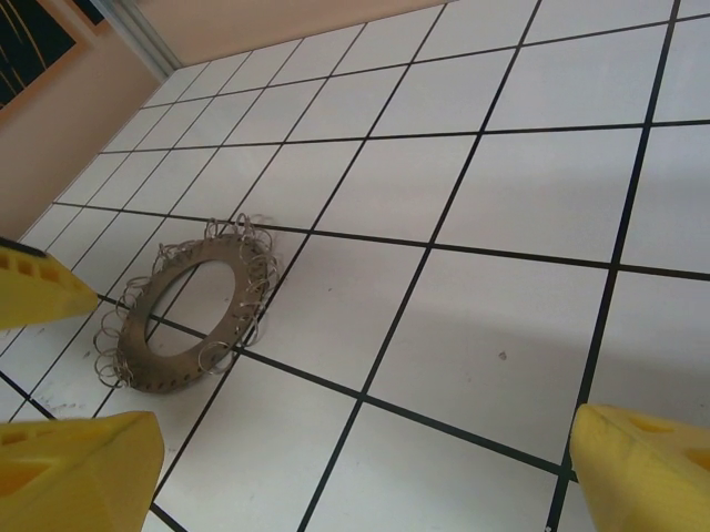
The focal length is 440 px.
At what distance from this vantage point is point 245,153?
0.448 meters

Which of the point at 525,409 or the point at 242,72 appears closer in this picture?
the point at 525,409

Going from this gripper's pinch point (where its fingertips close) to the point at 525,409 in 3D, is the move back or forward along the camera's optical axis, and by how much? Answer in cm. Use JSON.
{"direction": "forward", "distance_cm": 9.8}

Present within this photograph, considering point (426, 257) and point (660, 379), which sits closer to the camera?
point (660, 379)

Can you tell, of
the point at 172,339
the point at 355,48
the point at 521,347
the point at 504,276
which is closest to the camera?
the point at 521,347

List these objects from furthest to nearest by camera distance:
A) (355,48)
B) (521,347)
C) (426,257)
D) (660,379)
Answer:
1. (355,48)
2. (426,257)
3. (521,347)
4. (660,379)

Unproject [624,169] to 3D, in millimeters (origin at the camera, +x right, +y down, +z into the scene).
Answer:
(149, -56, 239)

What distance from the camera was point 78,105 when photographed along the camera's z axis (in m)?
0.697

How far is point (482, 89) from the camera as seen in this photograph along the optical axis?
0.337 m

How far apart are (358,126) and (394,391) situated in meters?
0.246

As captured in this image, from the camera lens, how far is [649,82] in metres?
0.267

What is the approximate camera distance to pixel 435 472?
193mm

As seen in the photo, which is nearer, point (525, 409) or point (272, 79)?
point (525, 409)

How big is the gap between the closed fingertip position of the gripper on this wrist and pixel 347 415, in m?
0.141

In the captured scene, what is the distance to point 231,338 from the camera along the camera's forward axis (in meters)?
0.296

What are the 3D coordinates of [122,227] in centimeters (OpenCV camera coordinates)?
(-25.4, -4.7, 47.6)

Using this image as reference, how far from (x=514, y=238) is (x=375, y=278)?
0.278 ft

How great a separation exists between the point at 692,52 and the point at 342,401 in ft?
0.970

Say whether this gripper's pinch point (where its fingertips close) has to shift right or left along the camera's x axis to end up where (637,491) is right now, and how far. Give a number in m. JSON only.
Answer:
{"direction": "right", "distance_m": 0.045}

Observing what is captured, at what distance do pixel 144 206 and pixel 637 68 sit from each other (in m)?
0.465

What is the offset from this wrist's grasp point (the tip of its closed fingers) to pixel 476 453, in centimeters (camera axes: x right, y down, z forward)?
(5.1, 4.6, 9.7)

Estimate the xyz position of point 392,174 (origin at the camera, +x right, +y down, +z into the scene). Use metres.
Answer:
(0.028, -0.071, 0.325)

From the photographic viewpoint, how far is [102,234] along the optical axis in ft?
1.610

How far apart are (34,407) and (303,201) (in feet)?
0.913

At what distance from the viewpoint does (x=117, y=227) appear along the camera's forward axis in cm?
48.2

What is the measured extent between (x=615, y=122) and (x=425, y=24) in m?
0.253

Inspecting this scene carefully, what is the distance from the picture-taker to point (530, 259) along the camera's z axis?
23.3 cm
